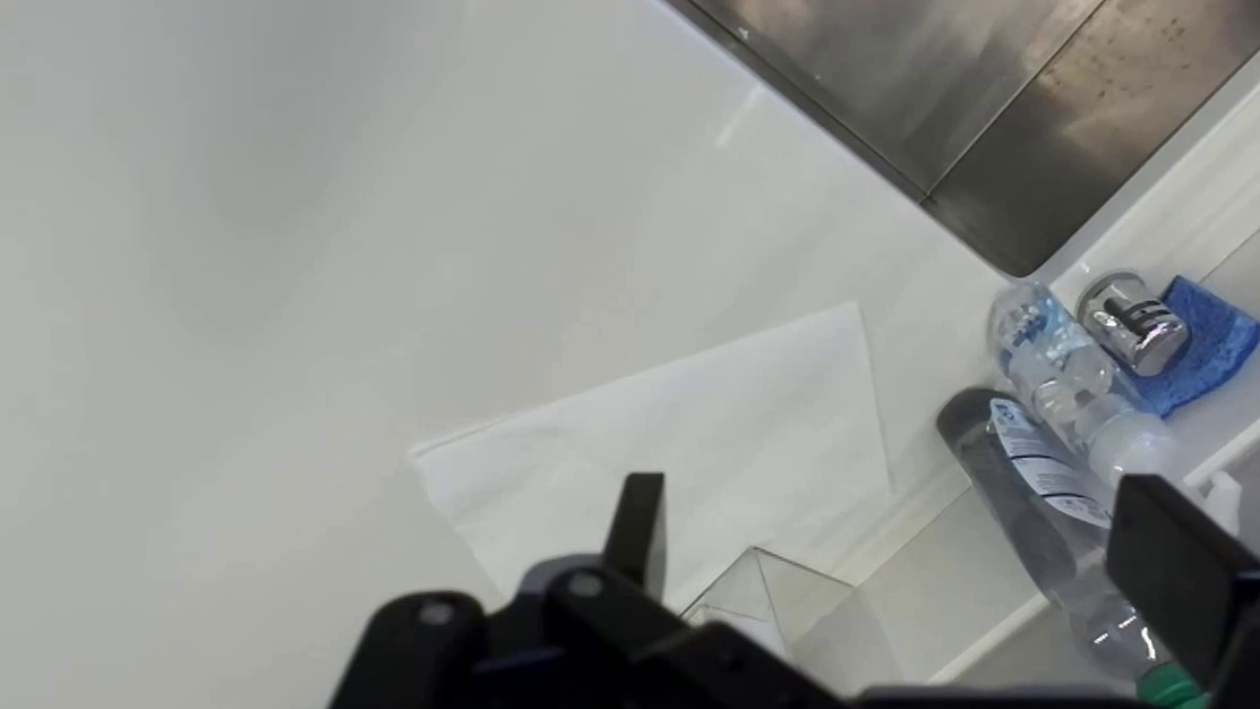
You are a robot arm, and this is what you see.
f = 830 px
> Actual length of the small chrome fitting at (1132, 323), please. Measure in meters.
Estimated 0.066 metres.
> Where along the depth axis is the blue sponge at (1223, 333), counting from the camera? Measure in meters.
That's 0.490 metres.
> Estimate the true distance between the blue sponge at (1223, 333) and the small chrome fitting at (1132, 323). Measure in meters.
About 0.051 metres, straight-line.
